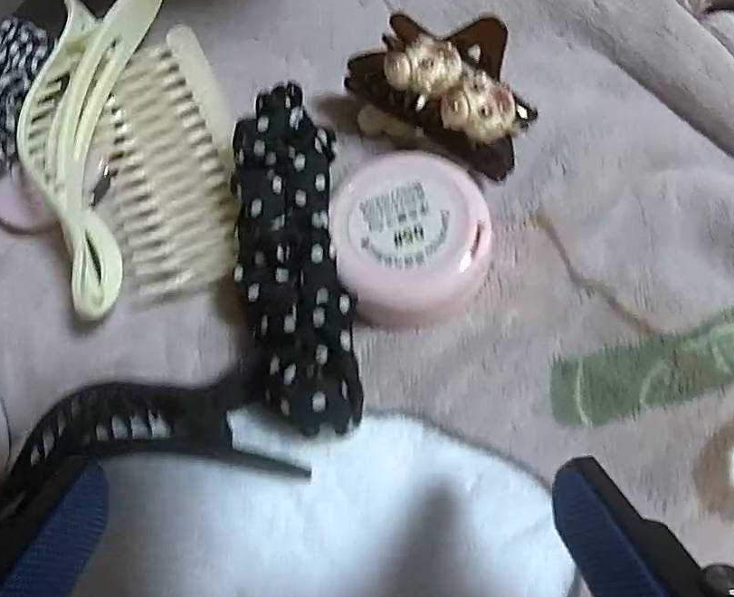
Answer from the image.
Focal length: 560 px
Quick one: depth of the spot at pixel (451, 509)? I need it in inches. The camera is 5.8 in from the spot at pixel (451, 509).
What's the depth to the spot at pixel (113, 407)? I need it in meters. I'd estimate 0.135 m.
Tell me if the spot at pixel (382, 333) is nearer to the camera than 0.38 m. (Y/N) Y
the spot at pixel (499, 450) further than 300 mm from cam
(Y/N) N
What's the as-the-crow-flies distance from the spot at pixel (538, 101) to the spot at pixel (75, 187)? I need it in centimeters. Estimated: 15.3 cm.
